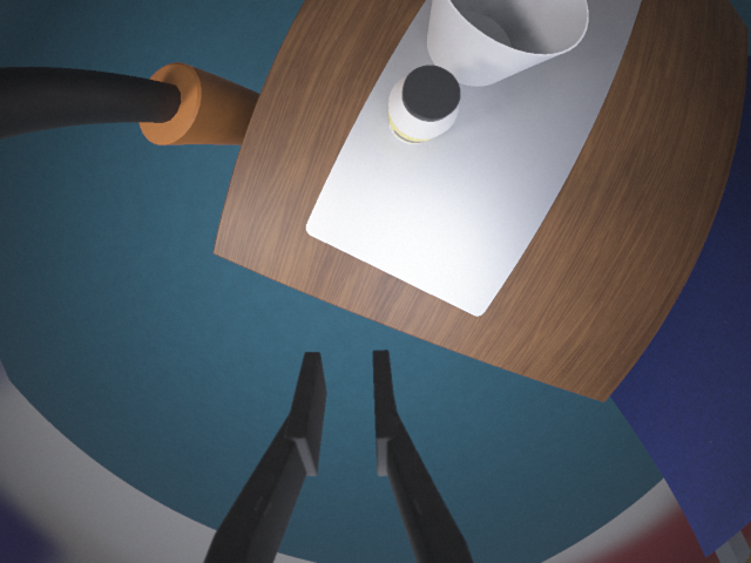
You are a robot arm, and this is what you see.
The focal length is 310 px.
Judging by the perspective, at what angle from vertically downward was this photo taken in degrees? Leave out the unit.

23

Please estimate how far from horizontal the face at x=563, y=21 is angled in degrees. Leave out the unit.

87

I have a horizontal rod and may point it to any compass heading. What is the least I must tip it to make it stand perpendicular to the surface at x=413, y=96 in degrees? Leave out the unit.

90

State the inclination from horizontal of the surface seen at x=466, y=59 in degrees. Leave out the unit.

87

